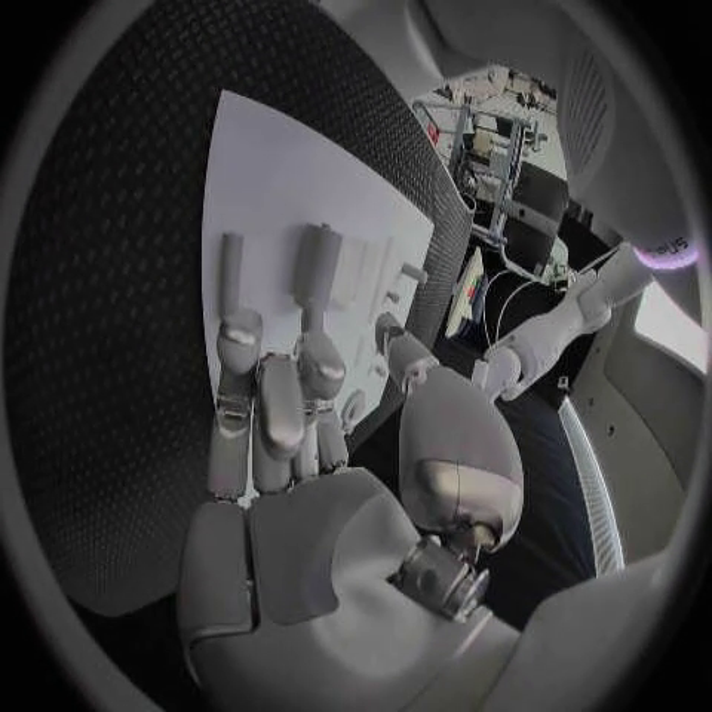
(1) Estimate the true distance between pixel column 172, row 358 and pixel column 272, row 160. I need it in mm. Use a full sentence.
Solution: The estimated distance from pixel column 272, row 160 to pixel column 172, row 358 is 140 mm.
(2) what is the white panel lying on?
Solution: a black textured surface
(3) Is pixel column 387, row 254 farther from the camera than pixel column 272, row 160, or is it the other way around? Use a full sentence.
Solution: Of pixel column 387, row 254 and pixel column 272, row 160, the one with the larger depth is pixel column 387, row 254.
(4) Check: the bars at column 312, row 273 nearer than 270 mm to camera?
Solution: yes
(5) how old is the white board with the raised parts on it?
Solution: Can't tell its age from the photo.
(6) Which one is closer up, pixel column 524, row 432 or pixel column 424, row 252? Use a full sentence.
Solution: Of pixel column 524, row 432 and pixel column 424, row 252, the one in front from the camera's view is pixel column 424, row 252.
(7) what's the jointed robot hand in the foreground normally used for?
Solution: grasping and handling objects
